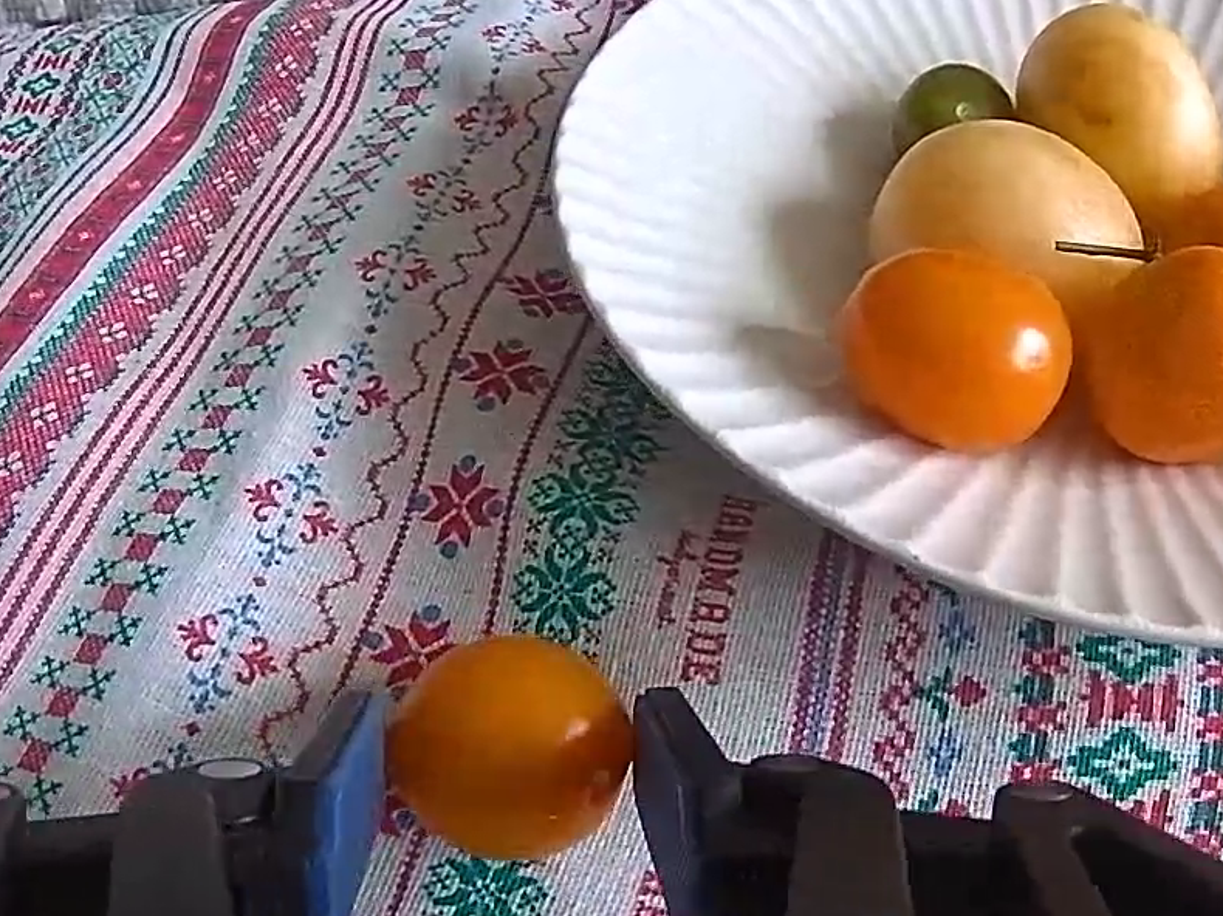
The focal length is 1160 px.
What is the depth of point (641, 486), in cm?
19.7
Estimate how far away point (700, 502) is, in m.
0.20
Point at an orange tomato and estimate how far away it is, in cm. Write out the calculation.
Pixel: (511, 743)
Opposite edges: (406, 695), (617, 800)
Apparent size = √((617 - 406)² + (800 - 695)²) = 236 px
True size ≈ 3.0 cm
Depth = focal length × true size / apparent size = 1160 × 3.0 / 236 = 14.7 cm
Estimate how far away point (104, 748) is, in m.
0.18
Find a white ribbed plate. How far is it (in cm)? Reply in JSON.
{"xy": [717, 170], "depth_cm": 21.8}
